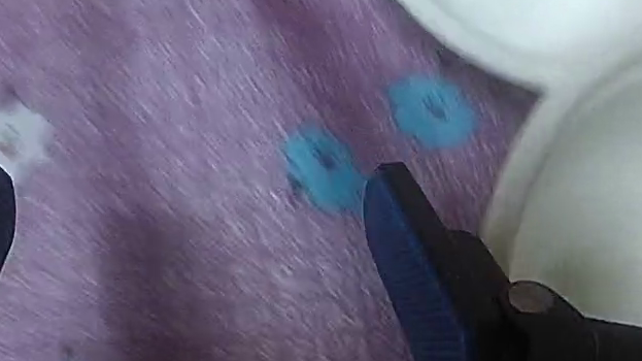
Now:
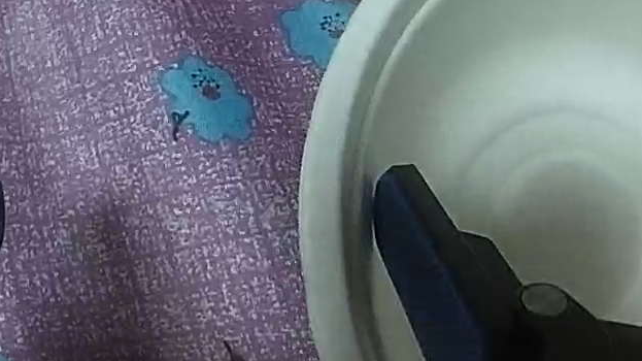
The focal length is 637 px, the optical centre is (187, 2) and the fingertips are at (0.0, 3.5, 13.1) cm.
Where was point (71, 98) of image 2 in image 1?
[191, 149]
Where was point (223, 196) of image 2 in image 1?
[329, 259]
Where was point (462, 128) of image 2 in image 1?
[545, 219]
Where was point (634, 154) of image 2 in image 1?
out of view
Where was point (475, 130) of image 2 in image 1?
[554, 222]
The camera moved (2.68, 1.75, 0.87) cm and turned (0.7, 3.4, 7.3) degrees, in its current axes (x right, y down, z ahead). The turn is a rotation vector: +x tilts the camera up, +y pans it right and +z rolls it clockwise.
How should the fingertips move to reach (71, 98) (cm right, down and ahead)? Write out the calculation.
Same point in image 1: (191, 149)
Lens distortion: small
Without the rotation = (191, 149) rotated by (-0.7, -3.4, -7.3) degrees = (172, 158)
Parallax in x = 172 - 71 = 101 px
Pixels from centre = 172 - 187 = -15 px
Depth = (focal length * move right - pixels from centre * move ahead) / parallax = (637 * 2.68 - (-15) * 0.87) / 101 = (1707.16 - (-13.05)) / 101 = 1720.21 / 101 = 17.0 cm
Right of the camera = (x - centre x) * depth / focal length = (71 - 187) * 17.0 / 637 = -3.1 cm
Down from the camera = (y - centre y) * depth / focal length = (98 - 2) * 17.0 / 637 = 2.6 cm
From the fingertips = (right, down, depth) - fingertips = (-3.1, 2.6, 17.0) - (0.0, 3.5, 13.1) = (-3.1, -0.9, 3.9) cm
Between the fingers? no
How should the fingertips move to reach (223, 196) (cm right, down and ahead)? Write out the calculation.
Same point in image 1: (329, 259)
Lens distortion: too large to triangulate
Depth by eye ~ 14.9 cm
Right of the camera ~ 0.9 cm
Down from the camera ~ 4.7 cm
From the fingertips = (right, down, depth) - fingertips = (0.9, 4.7, 14.9) - (0.0, 3.5, 13.1) = (0.9, 1.2, 1.8) cm
Between the fingers? maybe
